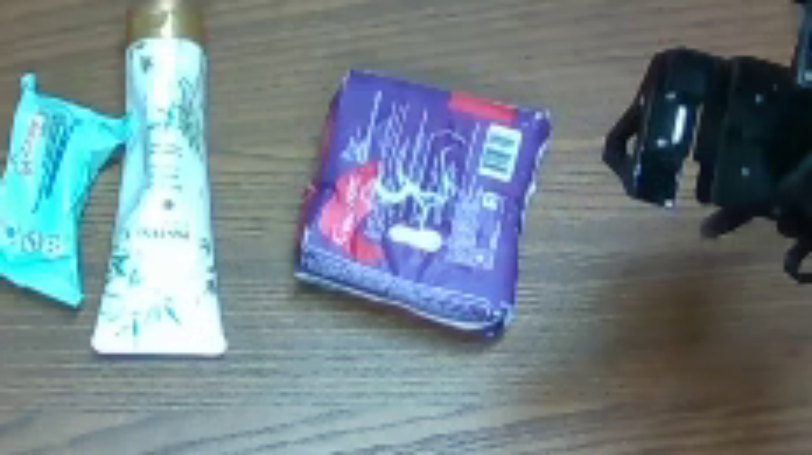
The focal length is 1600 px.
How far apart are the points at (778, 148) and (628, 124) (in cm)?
8.4
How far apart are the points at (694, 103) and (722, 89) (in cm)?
1.8
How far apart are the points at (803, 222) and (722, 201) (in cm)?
3.9
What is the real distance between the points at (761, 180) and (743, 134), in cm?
2.1
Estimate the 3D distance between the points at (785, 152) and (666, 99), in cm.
5.4
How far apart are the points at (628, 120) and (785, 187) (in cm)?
9.0
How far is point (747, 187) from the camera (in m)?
0.67
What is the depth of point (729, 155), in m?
0.67
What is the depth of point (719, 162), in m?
0.67
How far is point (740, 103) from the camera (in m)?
0.68
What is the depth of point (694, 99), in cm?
69.3
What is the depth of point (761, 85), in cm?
67.8
